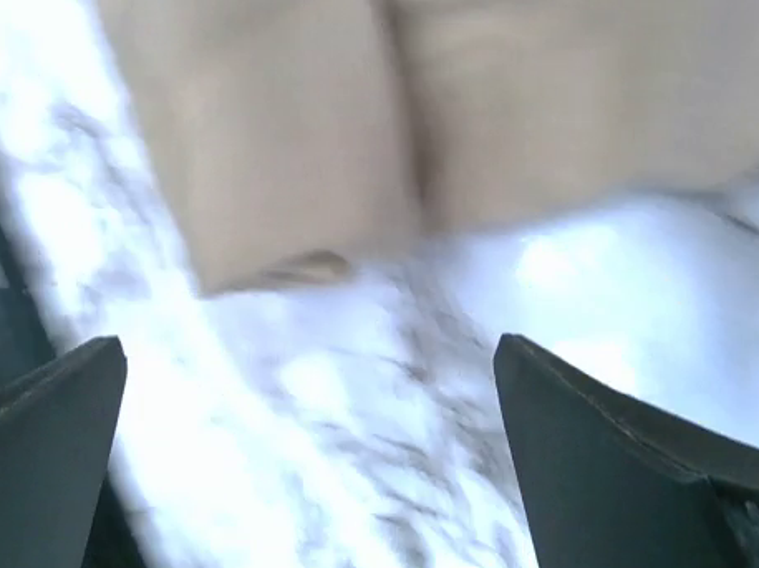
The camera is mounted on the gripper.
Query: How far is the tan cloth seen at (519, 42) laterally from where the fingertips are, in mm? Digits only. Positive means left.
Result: -58
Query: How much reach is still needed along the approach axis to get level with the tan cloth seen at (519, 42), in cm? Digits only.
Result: 8.2
